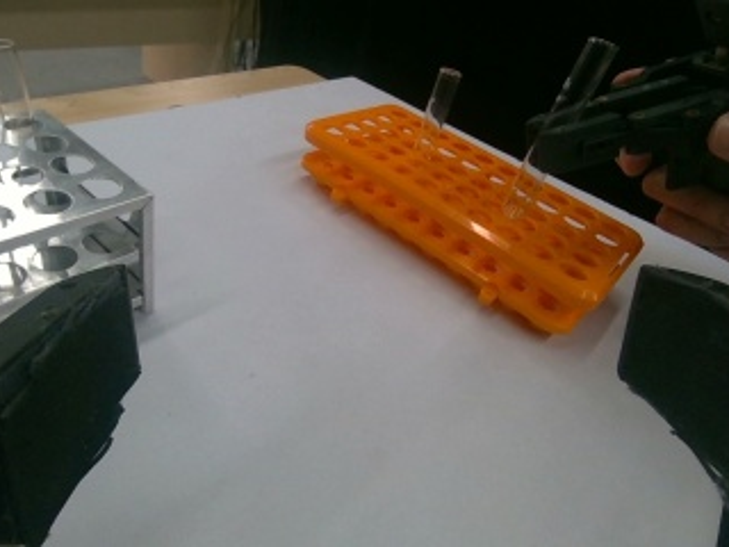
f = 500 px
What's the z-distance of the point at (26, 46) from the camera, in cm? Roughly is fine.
132 cm.

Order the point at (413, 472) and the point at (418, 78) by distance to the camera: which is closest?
The point at (413, 472).

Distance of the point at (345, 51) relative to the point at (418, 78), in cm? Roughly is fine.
28 cm.

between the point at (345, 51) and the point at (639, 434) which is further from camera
The point at (345, 51).

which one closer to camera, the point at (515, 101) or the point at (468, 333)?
The point at (468, 333).

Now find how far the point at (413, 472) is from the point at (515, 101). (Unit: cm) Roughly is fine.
104 cm.

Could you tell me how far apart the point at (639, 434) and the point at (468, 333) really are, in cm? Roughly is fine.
11 cm.

